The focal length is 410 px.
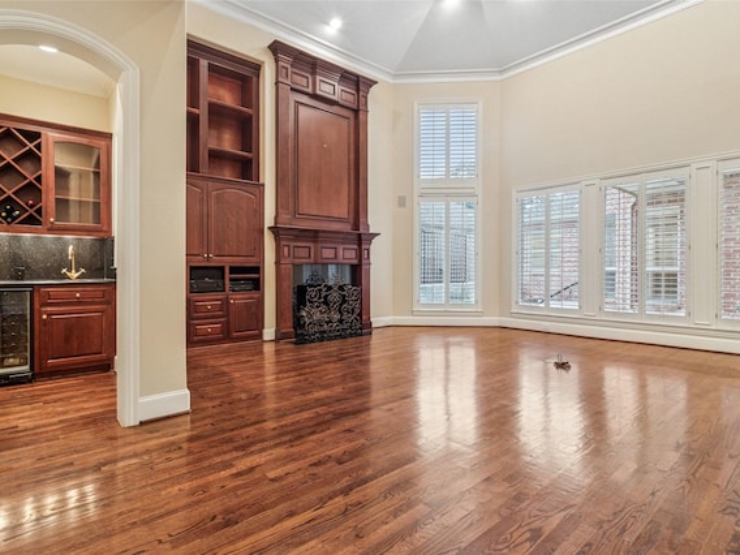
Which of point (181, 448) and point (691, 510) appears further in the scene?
point (181, 448)

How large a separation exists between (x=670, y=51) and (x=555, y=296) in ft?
11.6

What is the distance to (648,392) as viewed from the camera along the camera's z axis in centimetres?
335

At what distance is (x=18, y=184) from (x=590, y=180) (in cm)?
710

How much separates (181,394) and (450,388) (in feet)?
6.72

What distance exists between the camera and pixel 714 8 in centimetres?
500

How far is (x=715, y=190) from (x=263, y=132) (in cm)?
574

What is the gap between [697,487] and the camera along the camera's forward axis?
186 cm

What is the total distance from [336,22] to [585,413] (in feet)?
19.2

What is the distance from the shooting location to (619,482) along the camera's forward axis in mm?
1910

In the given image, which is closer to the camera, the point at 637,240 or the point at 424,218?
the point at 637,240

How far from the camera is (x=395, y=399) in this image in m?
3.14

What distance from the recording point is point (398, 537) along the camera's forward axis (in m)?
1.50

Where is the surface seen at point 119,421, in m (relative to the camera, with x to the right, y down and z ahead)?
(-1.62, 0.93, 2.65)

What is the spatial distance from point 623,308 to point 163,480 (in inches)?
234

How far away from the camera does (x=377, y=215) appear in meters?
7.10

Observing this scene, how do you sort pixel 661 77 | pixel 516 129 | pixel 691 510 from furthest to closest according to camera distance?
pixel 516 129 > pixel 661 77 > pixel 691 510

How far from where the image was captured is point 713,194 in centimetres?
501

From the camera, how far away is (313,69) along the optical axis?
19.9ft

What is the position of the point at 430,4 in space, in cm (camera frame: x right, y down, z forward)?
(88, -399, 605)

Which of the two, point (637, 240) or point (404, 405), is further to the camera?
point (637, 240)

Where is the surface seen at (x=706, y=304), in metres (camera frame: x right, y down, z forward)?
(4.09, 0.32, 5.07)

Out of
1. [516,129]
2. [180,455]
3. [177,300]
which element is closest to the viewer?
[180,455]
